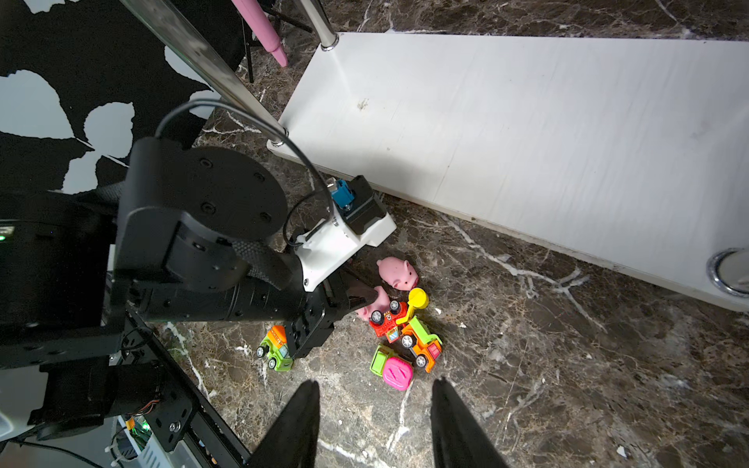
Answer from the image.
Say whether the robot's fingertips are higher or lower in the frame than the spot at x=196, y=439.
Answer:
Higher.
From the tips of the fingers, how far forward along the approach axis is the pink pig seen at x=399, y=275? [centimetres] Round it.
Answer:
Around 19 centimetres.
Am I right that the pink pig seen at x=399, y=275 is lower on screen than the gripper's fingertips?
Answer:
No.
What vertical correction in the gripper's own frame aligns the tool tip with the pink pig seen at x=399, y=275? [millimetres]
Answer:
Down: 80 millimetres.
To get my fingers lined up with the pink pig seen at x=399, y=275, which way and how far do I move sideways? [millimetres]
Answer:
Right: 31 millimetres.
